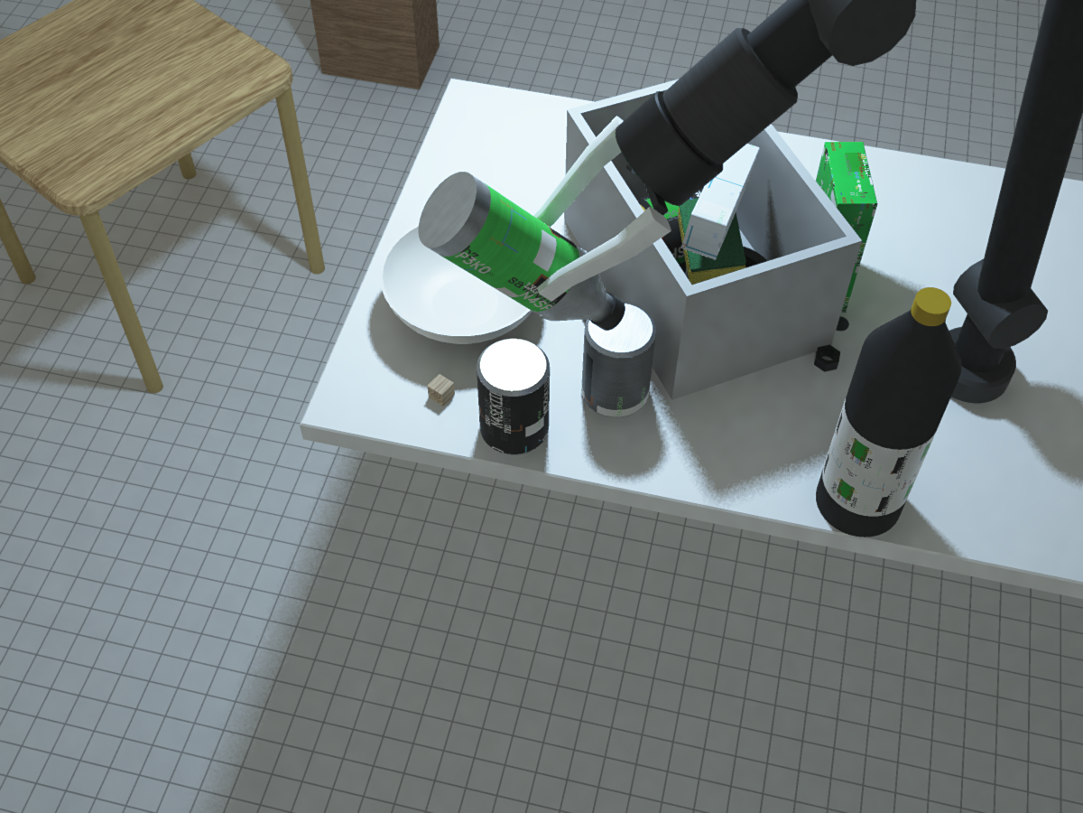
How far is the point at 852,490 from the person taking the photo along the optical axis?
4.106ft

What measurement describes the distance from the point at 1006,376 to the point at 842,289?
202 mm

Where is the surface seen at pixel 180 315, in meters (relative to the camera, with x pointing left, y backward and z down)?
(0.660, -2.352, -0.166)

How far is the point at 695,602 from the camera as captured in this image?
6.581 ft

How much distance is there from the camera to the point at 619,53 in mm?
2809

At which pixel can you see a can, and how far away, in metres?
[513, 396], 1.278 metres

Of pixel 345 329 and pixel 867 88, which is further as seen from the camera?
pixel 867 88

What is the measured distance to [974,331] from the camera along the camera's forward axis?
4.438ft

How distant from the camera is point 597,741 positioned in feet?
6.136

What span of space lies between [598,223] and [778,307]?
235mm

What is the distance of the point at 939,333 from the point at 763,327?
0.963 ft

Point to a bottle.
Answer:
(511, 250)

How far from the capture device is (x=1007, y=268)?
1.257 meters

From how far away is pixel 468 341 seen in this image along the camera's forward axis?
1.400 meters

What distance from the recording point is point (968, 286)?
4.360 ft

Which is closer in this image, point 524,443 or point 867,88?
point 524,443

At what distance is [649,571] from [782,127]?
1.098 m

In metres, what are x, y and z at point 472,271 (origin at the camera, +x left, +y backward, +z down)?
(0.054, -0.999, -0.105)

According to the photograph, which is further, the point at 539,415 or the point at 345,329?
the point at 345,329
